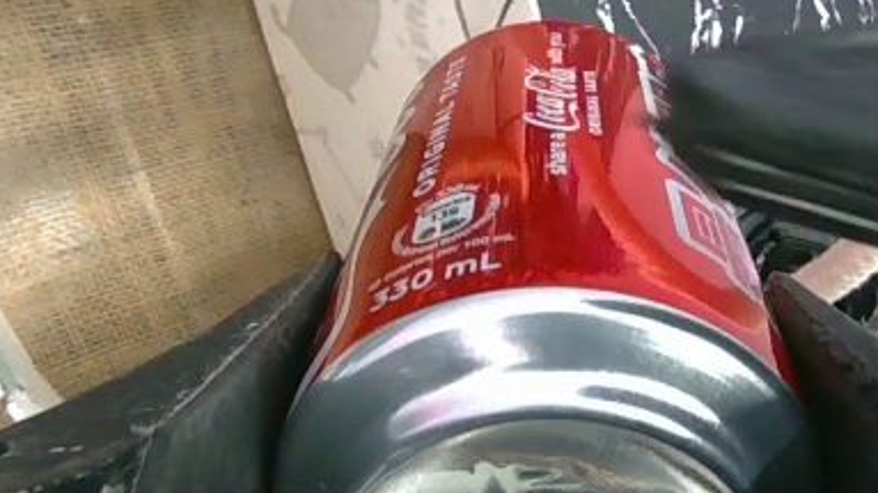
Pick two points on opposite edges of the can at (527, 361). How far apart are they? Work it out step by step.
Real size ≈ 6.0 cm
Edges: (334, 291), (815, 466)
Size in pixels = sqrt((815 - 334)^2 + (466 - 291)^2) = 512 px
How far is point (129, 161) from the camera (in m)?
0.30
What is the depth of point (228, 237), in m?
0.33
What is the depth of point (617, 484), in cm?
9.5
